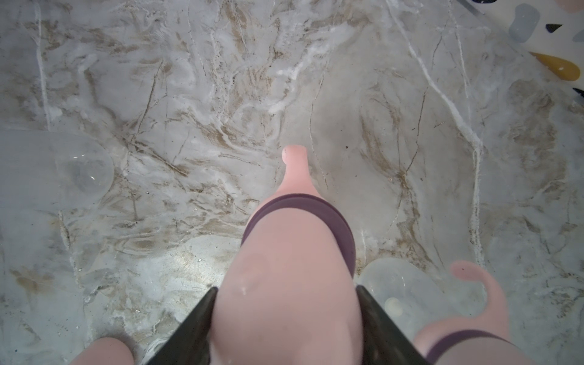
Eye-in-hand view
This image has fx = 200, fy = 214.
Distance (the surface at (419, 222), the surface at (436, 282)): 0.071 m
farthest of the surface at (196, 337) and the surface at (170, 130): The surface at (170, 130)
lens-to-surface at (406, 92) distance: 0.253 m
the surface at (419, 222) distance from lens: 0.252 m
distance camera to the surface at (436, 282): 0.251 m
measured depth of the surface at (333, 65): 0.255 m
